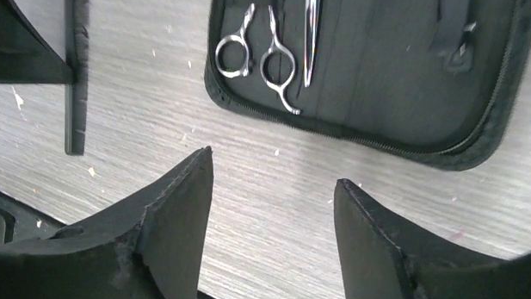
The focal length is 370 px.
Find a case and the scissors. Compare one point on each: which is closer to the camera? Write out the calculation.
Case: at (433, 2), depth ≈ 21.7 cm
Scissors: at (235, 36), depth ≈ 25.9 cm
Depths: 21.7 < 25.9
Closer to the camera: case
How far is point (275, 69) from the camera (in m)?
0.254
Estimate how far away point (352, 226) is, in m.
0.115
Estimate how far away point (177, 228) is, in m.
0.108
